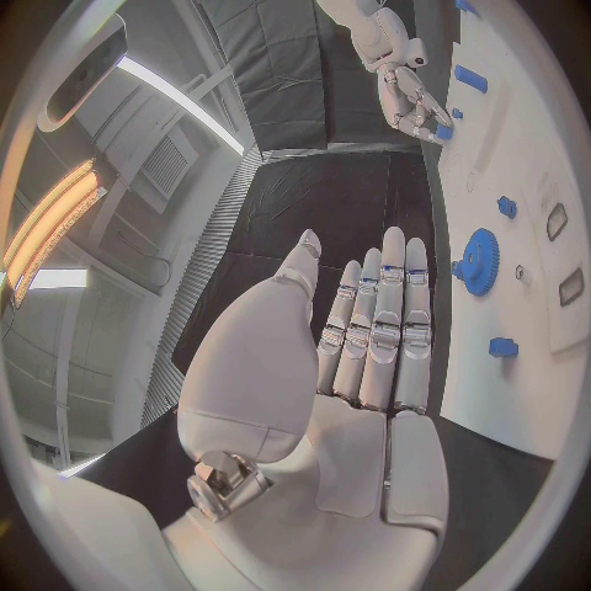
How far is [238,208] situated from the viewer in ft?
4.048

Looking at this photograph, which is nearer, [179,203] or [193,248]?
[193,248]

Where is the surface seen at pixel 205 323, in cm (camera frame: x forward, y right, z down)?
(96.0, -58.9, 12.3)

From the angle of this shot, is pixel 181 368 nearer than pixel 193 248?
Yes

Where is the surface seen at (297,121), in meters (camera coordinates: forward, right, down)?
(0.979, -0.004, -1.062)

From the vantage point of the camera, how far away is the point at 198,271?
3.966 feet

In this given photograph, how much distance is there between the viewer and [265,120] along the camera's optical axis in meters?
1.004

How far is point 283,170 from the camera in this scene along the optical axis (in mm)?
1150

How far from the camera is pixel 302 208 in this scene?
0.958m

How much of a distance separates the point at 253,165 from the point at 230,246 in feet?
2.589

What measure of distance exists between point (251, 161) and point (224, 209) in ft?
1.679

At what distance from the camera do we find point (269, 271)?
0.908 metres

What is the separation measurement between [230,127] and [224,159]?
677 millimetres

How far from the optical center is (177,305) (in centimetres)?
120.1

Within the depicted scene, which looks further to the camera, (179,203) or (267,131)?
(179,203)

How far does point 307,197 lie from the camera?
38.32 inches

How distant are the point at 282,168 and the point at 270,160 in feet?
0.715

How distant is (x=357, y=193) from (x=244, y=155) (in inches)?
56.09

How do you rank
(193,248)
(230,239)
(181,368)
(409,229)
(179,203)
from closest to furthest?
(409,229) < (181,368) < (230,239) < (193,248) < (179,203)

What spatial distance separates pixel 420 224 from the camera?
66.2cm

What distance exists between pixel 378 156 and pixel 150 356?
2.267 meters

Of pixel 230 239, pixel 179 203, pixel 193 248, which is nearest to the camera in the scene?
pixel 230 239

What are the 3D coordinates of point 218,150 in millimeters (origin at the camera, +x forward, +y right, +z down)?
(1861, -1125, -1687)
